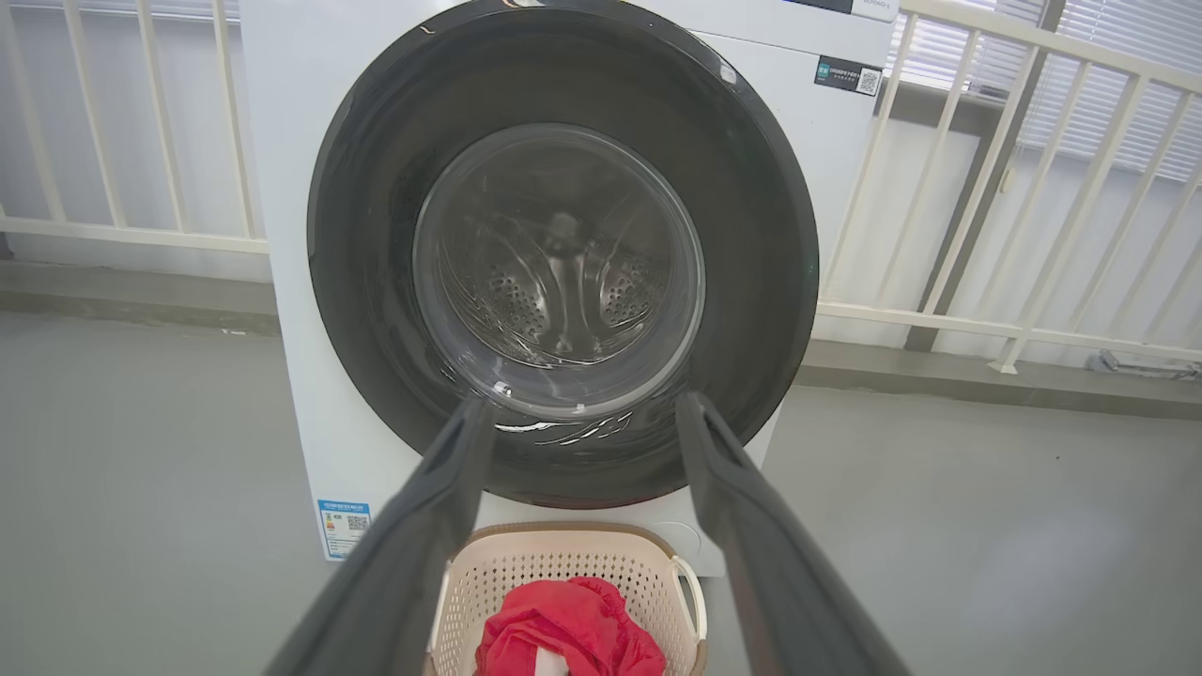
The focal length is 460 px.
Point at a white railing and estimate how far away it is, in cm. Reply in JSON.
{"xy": [1045, 40], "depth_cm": 119.7}
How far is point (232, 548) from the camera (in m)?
0.694
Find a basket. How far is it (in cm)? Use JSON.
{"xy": [515, 555], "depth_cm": 62.5}
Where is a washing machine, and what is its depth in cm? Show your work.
Location: (557, 167)
Edges: (275, 287), (816, 287)
Span in pixels = 816 - 275 = 541 px
Physical span: about 55.5 cm
Distance from the camera = focal length * physical span / span in pixels = 460 * 55.5 / 541 = 47.2 cm
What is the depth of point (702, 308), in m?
0.497
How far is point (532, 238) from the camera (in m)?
0.527
